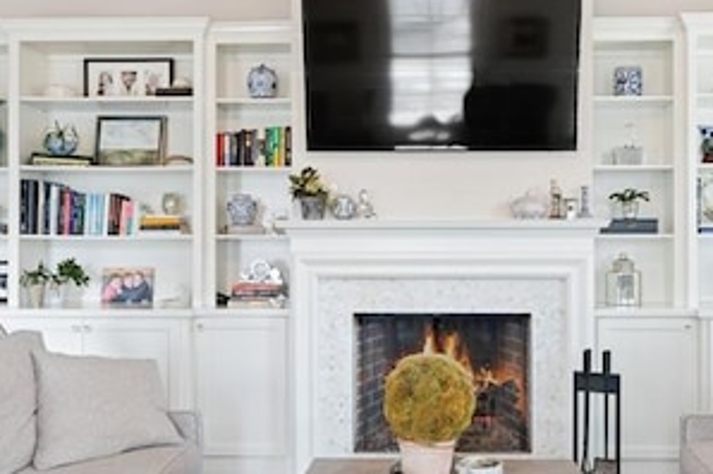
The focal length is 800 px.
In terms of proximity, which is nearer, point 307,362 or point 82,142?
point 307,362

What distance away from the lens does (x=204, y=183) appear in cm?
426

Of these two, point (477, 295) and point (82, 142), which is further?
point (82, 142)

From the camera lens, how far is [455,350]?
13.3ft

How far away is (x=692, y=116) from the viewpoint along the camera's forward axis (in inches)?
156

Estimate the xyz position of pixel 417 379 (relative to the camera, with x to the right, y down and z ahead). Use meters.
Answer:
(0.17, 0.39, 2.16)

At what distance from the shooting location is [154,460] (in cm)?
270

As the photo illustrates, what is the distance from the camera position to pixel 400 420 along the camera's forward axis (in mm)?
2162

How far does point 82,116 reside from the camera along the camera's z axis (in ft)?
15.5

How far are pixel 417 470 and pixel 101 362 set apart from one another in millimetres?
1305

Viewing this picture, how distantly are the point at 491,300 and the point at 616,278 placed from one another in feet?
2.51

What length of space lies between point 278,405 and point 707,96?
2.74 meters

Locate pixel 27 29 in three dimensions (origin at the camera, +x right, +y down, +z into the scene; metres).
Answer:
(-1.69, -1.07, 4.34)

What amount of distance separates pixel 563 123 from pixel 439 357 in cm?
202

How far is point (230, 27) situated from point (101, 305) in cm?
167

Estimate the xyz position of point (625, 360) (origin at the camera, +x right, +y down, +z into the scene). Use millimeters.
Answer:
(1377, 629, 3928)

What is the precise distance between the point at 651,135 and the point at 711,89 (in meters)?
0.43

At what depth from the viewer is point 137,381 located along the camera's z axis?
2.93 meters

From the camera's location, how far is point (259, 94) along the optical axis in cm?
436

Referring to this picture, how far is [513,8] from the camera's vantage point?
3.82m
